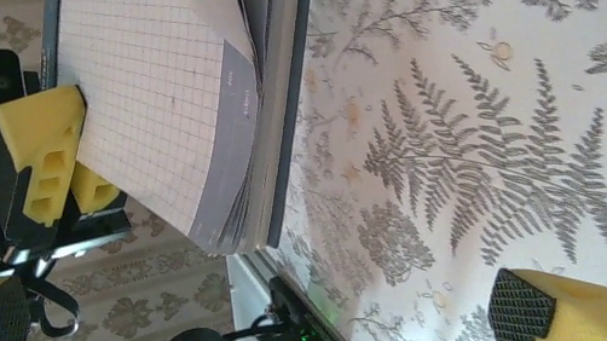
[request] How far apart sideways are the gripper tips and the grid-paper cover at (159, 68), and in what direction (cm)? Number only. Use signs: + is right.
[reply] -3.2
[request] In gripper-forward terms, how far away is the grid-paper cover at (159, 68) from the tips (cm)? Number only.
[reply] 8.3
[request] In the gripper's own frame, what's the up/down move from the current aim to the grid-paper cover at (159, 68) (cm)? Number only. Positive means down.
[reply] -1.8
